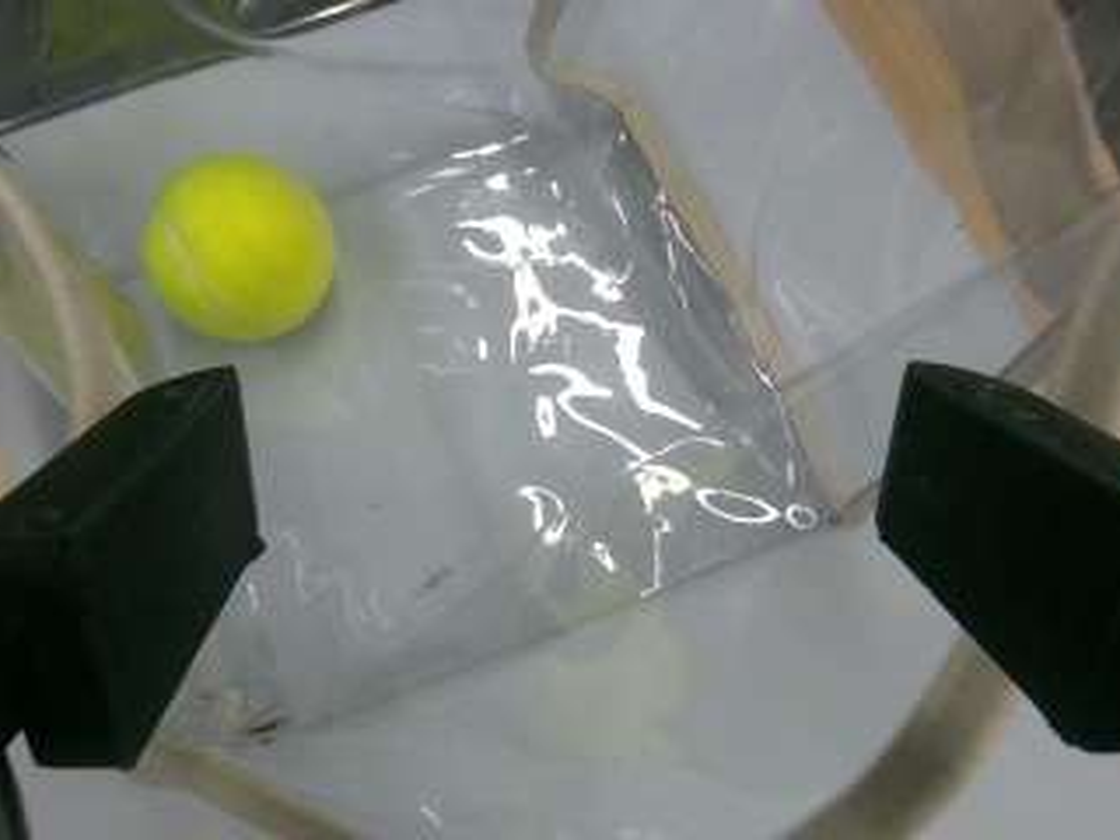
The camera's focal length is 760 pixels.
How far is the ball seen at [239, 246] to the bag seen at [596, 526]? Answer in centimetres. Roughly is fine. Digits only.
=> 16
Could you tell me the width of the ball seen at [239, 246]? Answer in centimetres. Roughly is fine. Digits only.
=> 6
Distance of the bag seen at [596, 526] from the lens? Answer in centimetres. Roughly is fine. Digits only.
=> 29
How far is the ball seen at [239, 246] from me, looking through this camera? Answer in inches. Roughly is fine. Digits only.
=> 10
